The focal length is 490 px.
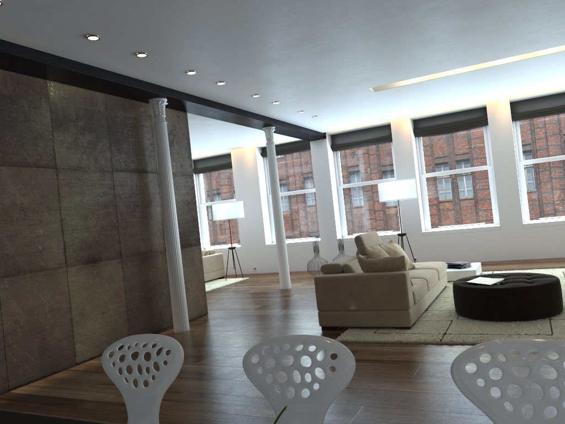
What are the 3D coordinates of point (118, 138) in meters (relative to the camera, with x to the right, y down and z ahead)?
(-1.94, -0.86, 5.77)

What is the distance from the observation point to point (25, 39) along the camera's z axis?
13.6 feet

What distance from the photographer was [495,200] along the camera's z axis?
31.4ft

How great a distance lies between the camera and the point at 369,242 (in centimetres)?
629

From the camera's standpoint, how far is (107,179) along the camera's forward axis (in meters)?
5.55

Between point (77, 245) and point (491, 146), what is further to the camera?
point (491, 146)

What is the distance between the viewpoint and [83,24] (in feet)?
13.1

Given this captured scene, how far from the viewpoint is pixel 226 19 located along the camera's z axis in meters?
4.17

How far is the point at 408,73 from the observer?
6504 mm

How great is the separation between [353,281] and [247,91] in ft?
9.86

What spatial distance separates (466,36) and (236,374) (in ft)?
13.8

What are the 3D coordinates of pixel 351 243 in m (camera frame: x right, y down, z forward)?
(1.49, 0.67, 10.59)

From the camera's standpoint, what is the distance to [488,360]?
3.77 metres

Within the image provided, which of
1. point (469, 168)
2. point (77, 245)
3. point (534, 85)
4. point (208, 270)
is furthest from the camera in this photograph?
point (208, 270)

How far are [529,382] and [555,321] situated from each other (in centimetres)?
377

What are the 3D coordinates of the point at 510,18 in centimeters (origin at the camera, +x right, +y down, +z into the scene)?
(227, -193, 488)

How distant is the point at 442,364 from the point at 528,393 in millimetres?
2609

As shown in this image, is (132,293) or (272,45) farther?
(132,293)

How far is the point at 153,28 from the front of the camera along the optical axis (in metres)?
4.20

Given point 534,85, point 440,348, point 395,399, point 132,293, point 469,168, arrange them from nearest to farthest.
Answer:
point 395,399
point 440,348
point 132,293
point 534,85
point 469,168

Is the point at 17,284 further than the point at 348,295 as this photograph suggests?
No

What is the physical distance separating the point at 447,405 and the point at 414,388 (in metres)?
0.36

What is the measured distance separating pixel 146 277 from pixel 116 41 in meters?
2.80
